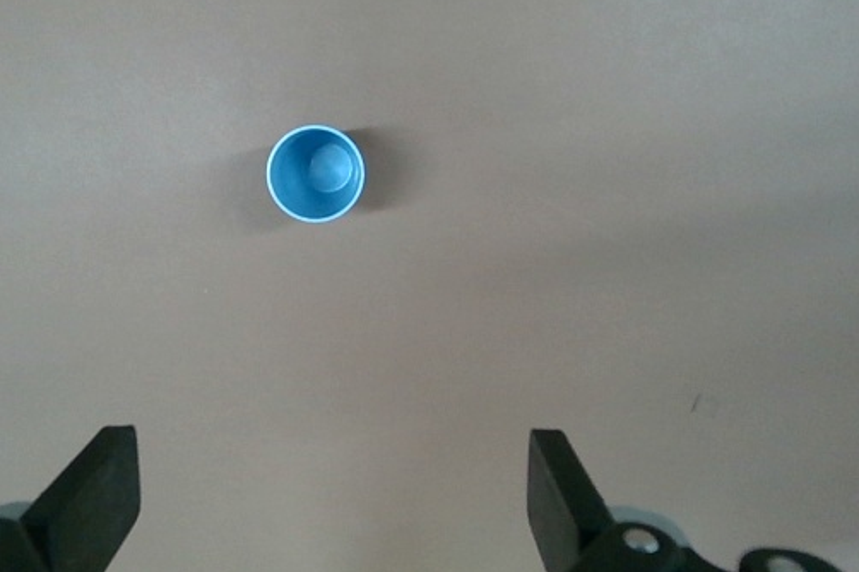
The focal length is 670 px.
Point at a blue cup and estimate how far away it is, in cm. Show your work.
Location: (313, 166)
Endpoints: (315, 125), (315, 221)
Span in the image = 221 - 125 = 96 px
Real span ≈ 8.1 cm
Distance from the camera = focal length × real span / span in the image = 670 × 8.1 / 96 = 56.5 cm
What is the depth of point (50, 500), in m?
0.12
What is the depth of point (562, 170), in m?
0.63
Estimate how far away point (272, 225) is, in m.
0.64
